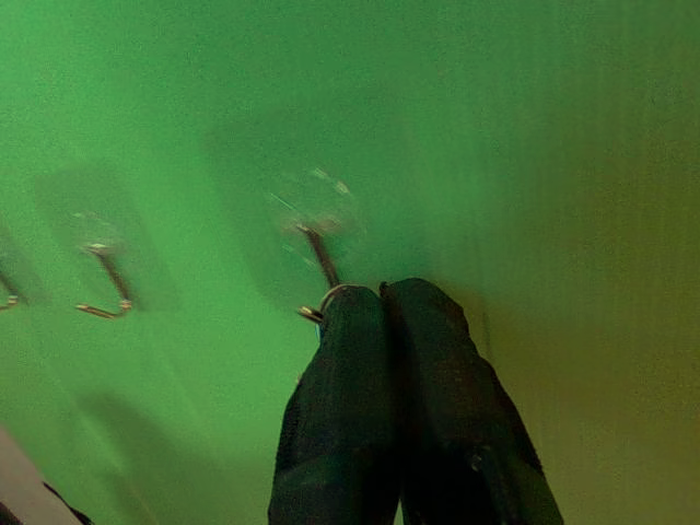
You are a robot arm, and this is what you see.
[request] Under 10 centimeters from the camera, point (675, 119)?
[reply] Yep
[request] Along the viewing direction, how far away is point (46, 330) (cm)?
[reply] 20.4 centimeters
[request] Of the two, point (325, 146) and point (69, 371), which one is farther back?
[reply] Point (69, 371)
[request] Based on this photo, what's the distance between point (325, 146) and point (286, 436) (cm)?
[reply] 5.5 centimeters
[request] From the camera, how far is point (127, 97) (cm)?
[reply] 10.5 centimeters
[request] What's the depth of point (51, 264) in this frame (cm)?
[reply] 16.4 centimeters
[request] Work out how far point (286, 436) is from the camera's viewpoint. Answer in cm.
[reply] 6.6 centimeters
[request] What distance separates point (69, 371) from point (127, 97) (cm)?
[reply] 17.4 centimeters
